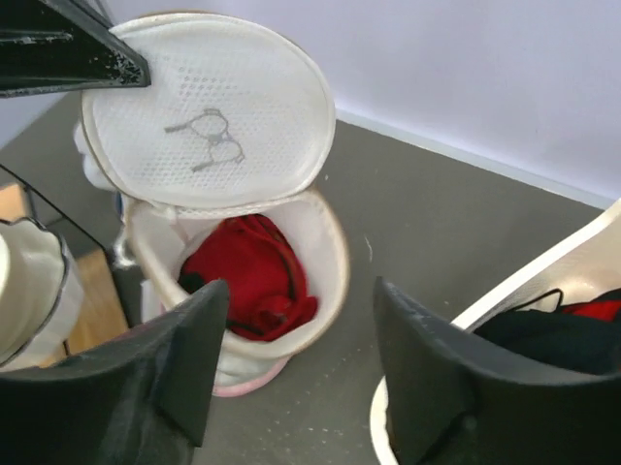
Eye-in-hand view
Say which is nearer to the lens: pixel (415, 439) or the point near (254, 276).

pixel (415, 439)

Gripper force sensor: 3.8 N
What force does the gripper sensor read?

3.8 N

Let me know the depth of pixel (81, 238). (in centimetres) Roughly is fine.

50

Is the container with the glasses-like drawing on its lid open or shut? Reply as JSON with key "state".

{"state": "open"}

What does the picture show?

A black gripper reaches toward an open white container holding red fabric, while another black tool is at its raised lid and other pale containers sit nearby on a grey surface.

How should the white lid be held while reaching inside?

Gently, by its edge, kept raised.

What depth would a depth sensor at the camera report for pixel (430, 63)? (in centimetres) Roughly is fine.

52

